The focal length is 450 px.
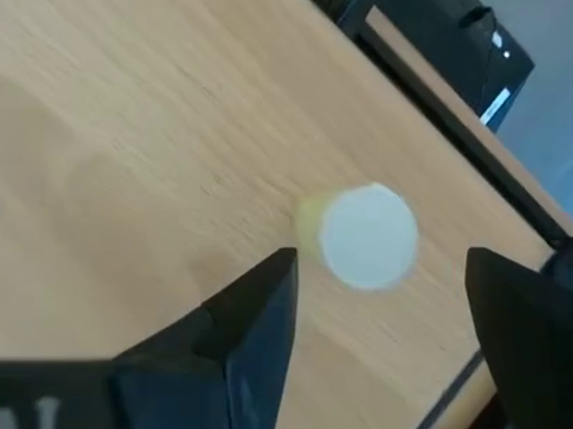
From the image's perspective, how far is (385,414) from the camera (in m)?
0.186

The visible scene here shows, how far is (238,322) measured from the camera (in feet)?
0.239

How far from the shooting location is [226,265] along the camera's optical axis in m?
0.170

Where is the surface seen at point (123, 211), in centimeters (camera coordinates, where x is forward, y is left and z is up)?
(16.3, 5.6, 0.1)

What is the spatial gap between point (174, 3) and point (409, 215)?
0.111 m

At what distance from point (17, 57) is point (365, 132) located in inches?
4.73

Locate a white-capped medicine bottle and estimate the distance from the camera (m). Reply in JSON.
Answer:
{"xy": [367, 235], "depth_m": 0.112}

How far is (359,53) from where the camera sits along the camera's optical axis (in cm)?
16.9

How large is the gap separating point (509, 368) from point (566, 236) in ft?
0.523

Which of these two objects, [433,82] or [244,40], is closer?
[244,40]

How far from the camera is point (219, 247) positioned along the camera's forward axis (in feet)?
0.555

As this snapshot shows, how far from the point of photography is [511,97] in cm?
63.3

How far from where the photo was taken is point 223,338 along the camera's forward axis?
6.8 centimetres

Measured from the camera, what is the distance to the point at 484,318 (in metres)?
0.092

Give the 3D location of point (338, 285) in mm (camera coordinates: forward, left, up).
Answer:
(177, -21, -28)

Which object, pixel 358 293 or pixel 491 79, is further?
pixel 491 79

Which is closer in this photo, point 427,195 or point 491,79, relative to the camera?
point 427,195

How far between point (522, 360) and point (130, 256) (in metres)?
0.130
